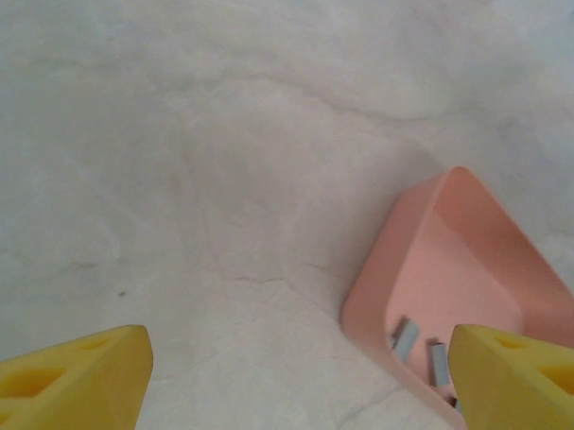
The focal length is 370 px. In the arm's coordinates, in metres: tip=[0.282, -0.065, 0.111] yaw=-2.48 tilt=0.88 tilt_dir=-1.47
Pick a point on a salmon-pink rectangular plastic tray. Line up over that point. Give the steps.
Salmon-pink rectangular plastic tray: pixel (450, 262)
Going straight down, the gripper lands at: (187, 326)
Offset right in the picture ~ 0.189 m
Offset up in the picture ~ 0.038 m
Picture right, in the arm's axes = (cos(yaw), sin(yaw)) = (cos(-2.48), sin(-2.48)) = (-0.789, -0.614)
Picture up, in the arm's axes = (-sin(yaw), cos(yaw)) = (0.614, -0.789)
Move = offset right * picture right + offset up * picture up = 0.189 * (-0.789, -0.614) + 0.038 * (0.614, -0.789) = (-0.126, -0.146) m
Goal = tip + move = (0.282, -0.065) + (-0.126, -0.146) = (0.156, -0.211) m
Distance to move = sqrt((-0.126)**2 + (-0.146)**2) = 0.193 m
Lined up already (within 0.02 m)? 0.193 >= 0.02, so no
